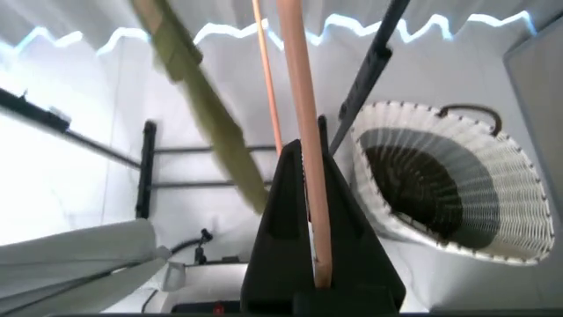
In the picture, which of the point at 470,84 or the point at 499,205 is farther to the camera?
the point at 470,84

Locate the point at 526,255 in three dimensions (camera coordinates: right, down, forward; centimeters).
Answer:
(58.6, 22.8, 66.0)

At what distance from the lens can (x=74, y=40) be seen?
132.4 cm

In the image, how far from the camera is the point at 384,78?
1.27 metres

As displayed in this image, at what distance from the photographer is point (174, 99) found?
1.26 m

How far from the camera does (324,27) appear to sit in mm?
1311

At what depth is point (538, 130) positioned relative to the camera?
116.9cm

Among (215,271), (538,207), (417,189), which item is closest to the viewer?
(538,207)

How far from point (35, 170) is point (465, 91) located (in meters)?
1.90

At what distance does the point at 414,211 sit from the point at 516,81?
78.8cm

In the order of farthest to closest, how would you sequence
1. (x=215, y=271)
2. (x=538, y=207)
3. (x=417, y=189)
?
(x=417, y=189) > (x=215, y=271) > (x=538, y=207)

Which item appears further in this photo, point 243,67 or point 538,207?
point 243,67

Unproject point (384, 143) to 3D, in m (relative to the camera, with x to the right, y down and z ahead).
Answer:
(0.371, -0.054, 0.991)

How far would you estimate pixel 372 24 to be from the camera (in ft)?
4.26

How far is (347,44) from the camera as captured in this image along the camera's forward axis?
4.252 ft

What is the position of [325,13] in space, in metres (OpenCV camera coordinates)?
(0.200, -0.622, 1.202)

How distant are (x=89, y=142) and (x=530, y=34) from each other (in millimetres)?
1885

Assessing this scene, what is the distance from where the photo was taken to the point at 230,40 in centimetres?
132.6

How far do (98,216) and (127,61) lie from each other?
0.71m

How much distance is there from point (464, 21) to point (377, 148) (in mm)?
771

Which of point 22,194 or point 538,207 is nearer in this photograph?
point 538,207

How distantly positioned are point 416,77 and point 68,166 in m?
1.57

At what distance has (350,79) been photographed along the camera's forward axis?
1.26 meters
